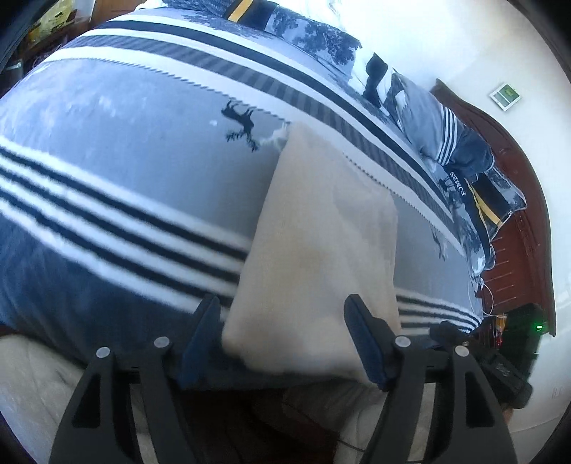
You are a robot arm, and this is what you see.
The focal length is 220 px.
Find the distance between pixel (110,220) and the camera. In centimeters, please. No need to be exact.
16 centimeters
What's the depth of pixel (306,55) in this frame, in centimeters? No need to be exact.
64 centimeters
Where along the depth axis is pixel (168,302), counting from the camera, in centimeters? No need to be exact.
17 centimeters
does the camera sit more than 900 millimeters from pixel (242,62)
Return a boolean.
False
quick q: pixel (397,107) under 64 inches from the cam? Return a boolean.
True
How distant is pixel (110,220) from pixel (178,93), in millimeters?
226 millimeters
